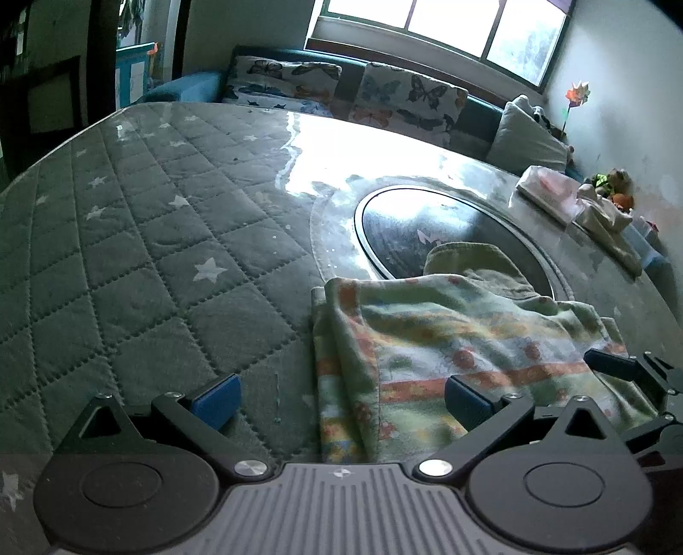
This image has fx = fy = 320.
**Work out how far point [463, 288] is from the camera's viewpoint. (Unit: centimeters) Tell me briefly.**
The distance between the lens and point [463, 288] is 23.4 cm.

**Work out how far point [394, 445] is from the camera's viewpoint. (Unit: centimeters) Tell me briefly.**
The distance between the lens and point [394, 445] is 14.3 cm.

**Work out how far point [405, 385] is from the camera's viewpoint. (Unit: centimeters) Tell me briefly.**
The distance between the lens and point [405, 385] is 16.6 cm.

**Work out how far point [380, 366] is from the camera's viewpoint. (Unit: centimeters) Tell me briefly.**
The distance between the lens and point [380, 366] is 17.6 cm.

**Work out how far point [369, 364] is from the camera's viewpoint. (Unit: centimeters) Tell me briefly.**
The distance between the lens and point [369, 364] is 17.4 cm.

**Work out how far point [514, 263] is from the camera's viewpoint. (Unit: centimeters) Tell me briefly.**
The distance between the lens and point [514, 263] is 31.9 cm.

